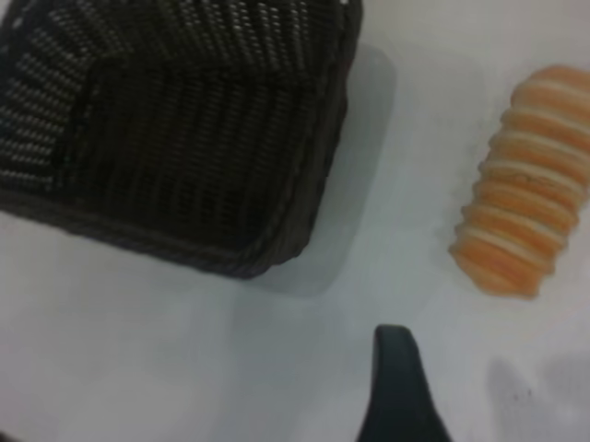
Could you estimate how far point 410,313 is from the camera? Report lengths in inches. Number only. 14.8
Could you estimate how far the bread seen at 525,222 is from the camera? Report lengths in inches. Number only. 12.8
Could you estimate how far the basket seen at 185,138 is from the camera? Report lengths in inches. Number only. 18.4
